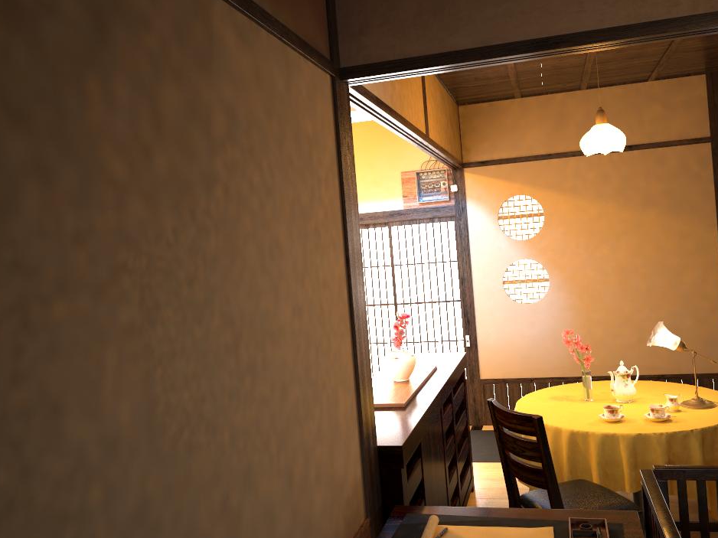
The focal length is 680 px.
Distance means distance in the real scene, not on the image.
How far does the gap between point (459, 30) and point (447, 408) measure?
7.62 feet

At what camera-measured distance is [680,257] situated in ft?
19.4

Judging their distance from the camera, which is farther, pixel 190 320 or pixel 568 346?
pixel 568 346

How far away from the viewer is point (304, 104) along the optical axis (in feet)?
7.39

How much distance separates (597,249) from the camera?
609cm

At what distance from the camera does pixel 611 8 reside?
236cm

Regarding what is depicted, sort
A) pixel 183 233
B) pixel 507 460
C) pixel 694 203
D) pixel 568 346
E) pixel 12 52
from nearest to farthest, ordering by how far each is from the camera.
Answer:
1. pixel 12 52
2. pixel 183 233
3. pixel 507 460
4. pixel 568 346
5. pixel 694 203

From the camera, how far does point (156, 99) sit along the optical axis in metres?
1.39

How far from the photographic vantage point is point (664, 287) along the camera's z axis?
5.96 m

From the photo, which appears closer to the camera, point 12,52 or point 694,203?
point 12,52

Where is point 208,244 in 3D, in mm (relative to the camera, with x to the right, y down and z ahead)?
(-346, -57, 1565)

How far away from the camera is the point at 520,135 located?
6215 mm

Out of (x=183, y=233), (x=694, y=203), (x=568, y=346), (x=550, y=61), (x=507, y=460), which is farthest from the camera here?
(x=694, y=203)

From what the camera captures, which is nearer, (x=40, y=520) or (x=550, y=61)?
(x=40, y=520)

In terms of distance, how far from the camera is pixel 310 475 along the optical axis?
209 cm

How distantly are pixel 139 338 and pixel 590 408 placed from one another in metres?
3.45

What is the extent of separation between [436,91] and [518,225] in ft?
40.1

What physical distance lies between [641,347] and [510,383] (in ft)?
3.95

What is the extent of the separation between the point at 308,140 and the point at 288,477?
107 centimetres

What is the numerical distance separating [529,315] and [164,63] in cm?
532

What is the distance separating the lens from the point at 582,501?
3273 millimetres

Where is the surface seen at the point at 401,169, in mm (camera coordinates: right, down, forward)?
(411, -964, 6537)

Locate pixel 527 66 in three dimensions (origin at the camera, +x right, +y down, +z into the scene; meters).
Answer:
(1.28, -1.54, 5.07)
